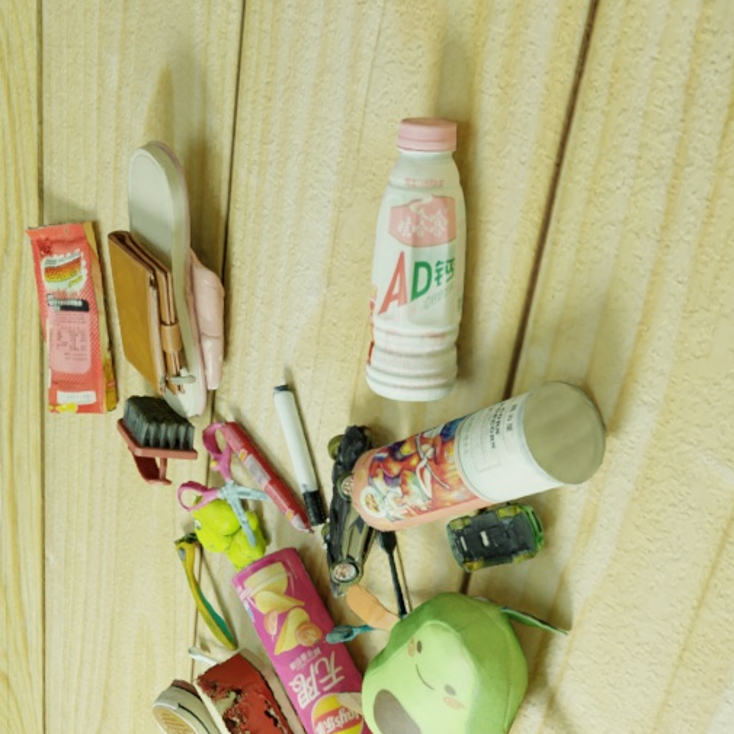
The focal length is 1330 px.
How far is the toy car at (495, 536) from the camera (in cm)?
98.9
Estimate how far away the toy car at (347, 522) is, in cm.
112.3
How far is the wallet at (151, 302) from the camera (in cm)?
122.4
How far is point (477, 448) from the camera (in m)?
0.934
